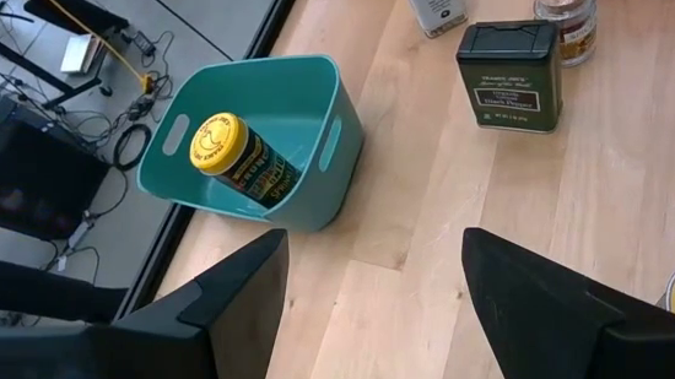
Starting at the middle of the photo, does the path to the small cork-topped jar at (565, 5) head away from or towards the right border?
Towards
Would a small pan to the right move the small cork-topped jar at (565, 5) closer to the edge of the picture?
No
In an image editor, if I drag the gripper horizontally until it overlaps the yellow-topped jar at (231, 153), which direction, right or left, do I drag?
Left
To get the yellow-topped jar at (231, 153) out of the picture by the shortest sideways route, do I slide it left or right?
Left
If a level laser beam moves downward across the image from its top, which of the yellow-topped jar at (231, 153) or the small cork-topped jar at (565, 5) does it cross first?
The small cork-topped jar
